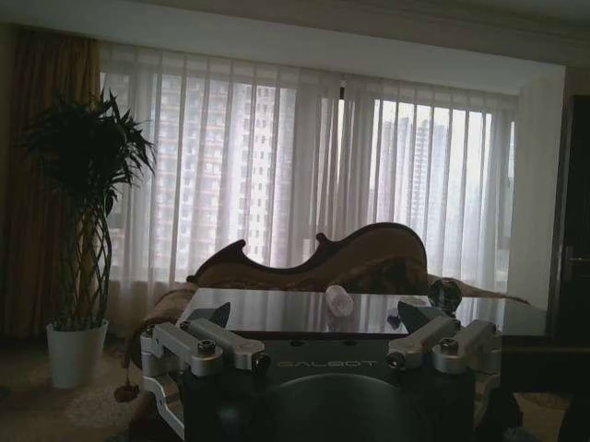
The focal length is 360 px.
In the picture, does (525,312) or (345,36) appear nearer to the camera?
(525,312)

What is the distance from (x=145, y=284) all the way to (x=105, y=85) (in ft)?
5.234

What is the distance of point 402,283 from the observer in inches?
90.71

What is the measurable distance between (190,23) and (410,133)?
79.00 inches

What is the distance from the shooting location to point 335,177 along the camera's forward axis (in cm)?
314.2

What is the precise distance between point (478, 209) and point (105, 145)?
3.102 metres

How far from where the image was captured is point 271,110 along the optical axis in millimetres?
3027

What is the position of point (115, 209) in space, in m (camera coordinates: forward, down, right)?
(2.856, -0.126, -1.417)

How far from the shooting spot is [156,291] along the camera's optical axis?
9.574 feet

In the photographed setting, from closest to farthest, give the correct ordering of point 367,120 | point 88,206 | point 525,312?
point 525,312
point 88,206
point 367,120

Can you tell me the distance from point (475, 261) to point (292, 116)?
2.145m

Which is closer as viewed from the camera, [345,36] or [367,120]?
[345,36]

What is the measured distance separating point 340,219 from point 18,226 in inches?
96.00

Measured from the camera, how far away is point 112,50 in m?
2.808

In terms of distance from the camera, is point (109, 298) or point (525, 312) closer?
point (525, 312)

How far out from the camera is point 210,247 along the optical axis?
2.960 meters

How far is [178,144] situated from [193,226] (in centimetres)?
66.7

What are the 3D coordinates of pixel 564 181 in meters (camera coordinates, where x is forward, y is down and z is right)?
(2.391, -0.290, 1.788)

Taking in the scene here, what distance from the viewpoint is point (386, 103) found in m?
3.205

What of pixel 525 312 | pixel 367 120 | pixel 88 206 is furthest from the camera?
pixel 367 120

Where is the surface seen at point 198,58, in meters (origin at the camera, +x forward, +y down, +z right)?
(2.917, -1.348, -0.780)

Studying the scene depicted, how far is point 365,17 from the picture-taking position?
7.279 ft

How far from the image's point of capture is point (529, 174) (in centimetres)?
271.4
